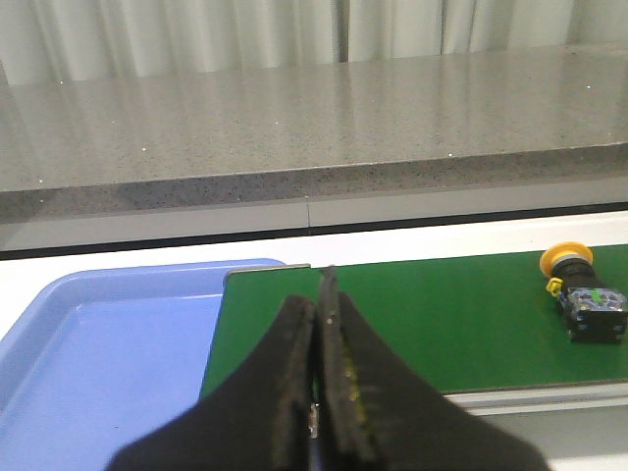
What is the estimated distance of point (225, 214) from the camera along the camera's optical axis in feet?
1.994

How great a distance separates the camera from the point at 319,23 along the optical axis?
1.050 m

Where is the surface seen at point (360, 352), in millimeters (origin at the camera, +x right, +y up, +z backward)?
(8, -24, -83)

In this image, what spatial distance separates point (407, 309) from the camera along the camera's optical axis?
380 mm

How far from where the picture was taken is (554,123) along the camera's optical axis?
65.7cm

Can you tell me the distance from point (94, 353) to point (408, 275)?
0.990 ft

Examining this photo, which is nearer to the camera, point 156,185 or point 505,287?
point 505,287

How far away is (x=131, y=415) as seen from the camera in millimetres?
390

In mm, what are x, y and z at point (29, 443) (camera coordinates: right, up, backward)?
(-220, -177, -373)

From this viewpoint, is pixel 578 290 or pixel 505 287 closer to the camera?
pixel 578 290

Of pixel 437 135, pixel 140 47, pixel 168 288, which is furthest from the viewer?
pixel 140 47

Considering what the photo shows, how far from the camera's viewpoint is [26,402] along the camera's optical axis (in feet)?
1.343

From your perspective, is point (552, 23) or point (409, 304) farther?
point (552, 23)

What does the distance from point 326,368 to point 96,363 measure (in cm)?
42.7

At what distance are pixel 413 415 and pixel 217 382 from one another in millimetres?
290

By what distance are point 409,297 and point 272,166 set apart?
26.6 cm

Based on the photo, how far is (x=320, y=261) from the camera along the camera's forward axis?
1.859 feet

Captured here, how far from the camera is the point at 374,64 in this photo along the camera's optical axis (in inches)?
41.77

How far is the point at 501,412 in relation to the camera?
0.316m

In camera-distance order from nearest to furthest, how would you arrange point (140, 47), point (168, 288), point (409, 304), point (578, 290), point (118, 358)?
point (578, 290), point (409, 304), point (118, 358), point (168, 288), point (140, 47)

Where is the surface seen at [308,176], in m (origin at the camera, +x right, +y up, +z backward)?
(-0.008, 0.045, -0.580)

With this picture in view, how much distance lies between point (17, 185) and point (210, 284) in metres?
0.279

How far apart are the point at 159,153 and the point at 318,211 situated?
232mm
